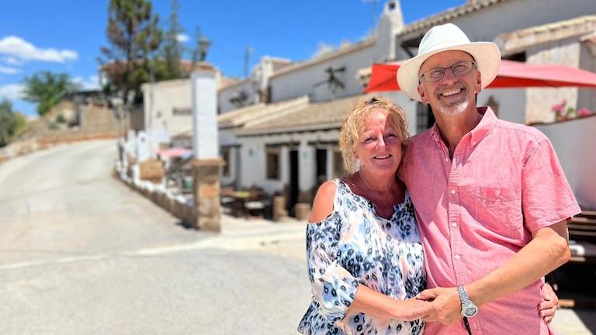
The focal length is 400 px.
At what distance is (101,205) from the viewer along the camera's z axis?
11547 millimetres

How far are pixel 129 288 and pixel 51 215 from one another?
6831mm

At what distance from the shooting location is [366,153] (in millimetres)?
1621

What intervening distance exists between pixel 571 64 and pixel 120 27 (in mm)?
33395

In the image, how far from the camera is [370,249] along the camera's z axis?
1.56m

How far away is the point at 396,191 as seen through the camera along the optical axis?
173 cm

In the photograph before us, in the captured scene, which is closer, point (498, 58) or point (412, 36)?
point (498, 58)

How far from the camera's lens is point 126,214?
10.3 meters

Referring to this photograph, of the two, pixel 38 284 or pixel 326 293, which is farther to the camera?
pixel 38 284

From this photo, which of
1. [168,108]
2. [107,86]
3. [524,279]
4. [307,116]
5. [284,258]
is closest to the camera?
[524,279]

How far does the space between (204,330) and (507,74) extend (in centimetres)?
375

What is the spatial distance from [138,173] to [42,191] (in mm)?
3238

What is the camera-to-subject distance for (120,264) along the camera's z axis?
566 cm

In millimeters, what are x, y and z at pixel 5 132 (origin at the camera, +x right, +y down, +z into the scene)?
(-26498, -3124, 36594)

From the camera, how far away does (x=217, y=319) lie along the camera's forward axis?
3.77 meters

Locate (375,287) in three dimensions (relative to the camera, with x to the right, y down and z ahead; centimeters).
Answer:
(30, 46, 156)

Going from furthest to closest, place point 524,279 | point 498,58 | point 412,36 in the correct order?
point 412,36, point 498,58, point 524,279

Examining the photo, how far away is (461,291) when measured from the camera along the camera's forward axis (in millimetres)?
1421

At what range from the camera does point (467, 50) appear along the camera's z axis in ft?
5.23

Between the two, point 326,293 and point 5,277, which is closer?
point 326,293

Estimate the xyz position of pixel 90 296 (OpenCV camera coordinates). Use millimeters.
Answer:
(-2239, 1394, 4363)

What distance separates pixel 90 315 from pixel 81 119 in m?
39.1

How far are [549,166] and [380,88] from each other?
138 inches
